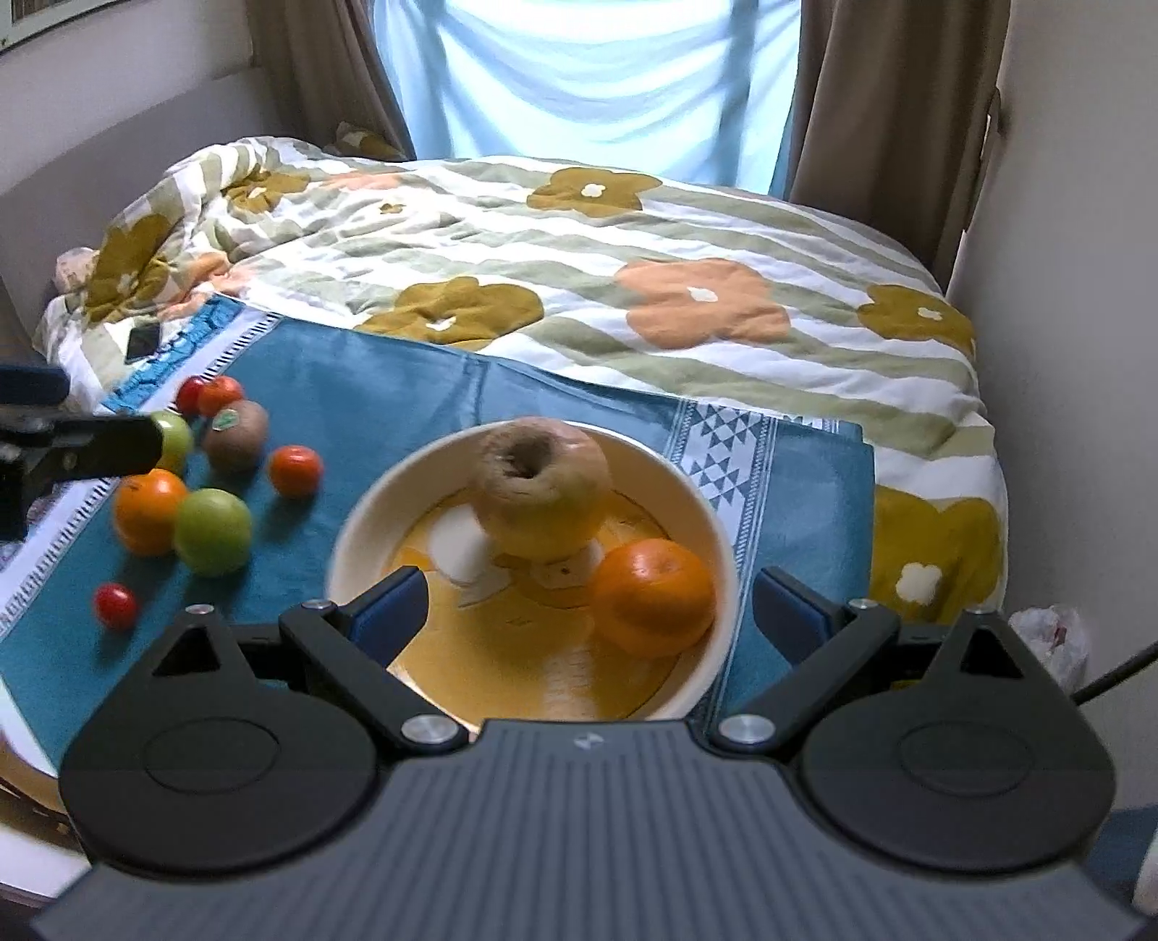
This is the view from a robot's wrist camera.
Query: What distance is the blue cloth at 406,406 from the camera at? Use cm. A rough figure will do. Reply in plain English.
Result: The blue cloth at 406,406 sits 38 centimetres from the camera.
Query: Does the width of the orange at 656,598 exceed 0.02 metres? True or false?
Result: true
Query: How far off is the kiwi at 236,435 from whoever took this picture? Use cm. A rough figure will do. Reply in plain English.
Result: The kiwi at 236,435 sits 32 centimetres from the camera.
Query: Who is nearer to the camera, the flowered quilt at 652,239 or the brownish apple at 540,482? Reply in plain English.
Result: Between the flowered quilt at 652,239 and the brownish apple at 540,482, the one closer to the camera is the brownish apple.
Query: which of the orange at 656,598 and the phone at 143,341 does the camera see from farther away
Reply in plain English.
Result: Comparing the phone at 143,341 and the orange at 656,598, the more distant object is the phone.
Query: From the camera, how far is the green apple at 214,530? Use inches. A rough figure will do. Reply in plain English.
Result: The green apple at 214,530 sits 10 inches from the camera.
